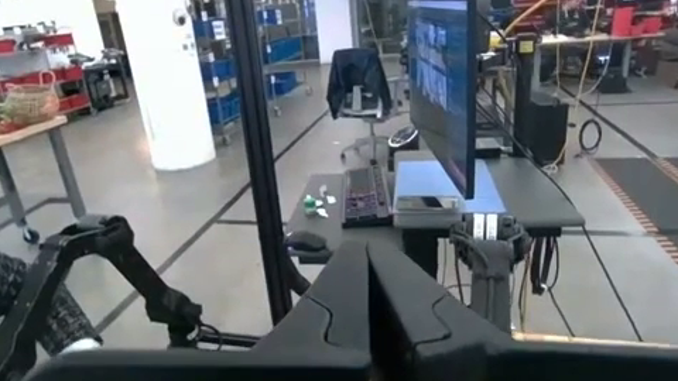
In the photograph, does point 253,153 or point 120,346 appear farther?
point 120,346

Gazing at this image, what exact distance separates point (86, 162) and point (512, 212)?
484.6 centimetres

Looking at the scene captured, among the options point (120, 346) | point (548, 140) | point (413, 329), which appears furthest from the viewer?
point (548, 140)

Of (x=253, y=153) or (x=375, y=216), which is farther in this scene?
(x=375, y=216)

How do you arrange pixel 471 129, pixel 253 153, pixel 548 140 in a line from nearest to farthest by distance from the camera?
pixel 253 153 → pixel 471 129 → pixel 548 140

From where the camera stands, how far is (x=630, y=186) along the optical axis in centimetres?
361.3

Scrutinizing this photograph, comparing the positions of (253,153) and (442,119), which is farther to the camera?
(442,119)

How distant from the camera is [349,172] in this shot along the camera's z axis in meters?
1.71

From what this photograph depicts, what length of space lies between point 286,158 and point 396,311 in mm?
4209

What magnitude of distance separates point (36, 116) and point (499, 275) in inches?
136.47

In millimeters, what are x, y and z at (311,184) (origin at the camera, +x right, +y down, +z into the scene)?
(-104, -24, 1690)

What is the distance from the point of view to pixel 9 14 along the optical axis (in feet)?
14.80

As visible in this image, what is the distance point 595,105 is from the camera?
545.8 centimetres

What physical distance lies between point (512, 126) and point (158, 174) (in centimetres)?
389.5

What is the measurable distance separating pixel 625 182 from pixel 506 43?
272.3 centimetres

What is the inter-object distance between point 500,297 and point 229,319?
207.4 centimetres

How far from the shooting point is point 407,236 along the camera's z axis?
123.4 cm

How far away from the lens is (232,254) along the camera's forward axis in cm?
304.4

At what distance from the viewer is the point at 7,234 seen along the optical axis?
11.195ft

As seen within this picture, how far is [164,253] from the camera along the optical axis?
3.07m

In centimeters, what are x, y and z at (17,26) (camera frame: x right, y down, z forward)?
(-338.3, -173.1, 455.4)

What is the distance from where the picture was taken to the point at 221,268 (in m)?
2.88

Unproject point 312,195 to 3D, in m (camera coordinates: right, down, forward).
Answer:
(-0.092, 0.017, 1.585)
